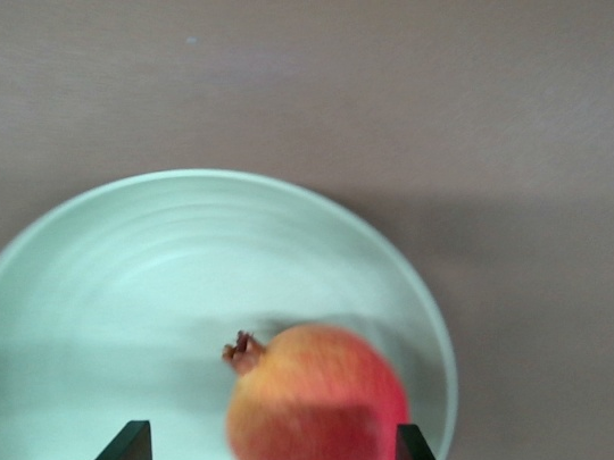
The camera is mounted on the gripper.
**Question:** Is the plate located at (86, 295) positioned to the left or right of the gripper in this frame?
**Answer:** Left

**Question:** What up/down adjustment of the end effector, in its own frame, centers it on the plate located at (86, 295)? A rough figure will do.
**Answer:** Up 2 inches

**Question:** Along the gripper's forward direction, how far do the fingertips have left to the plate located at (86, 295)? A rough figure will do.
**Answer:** 2 inches

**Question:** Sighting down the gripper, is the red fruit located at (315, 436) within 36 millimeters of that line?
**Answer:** Yes

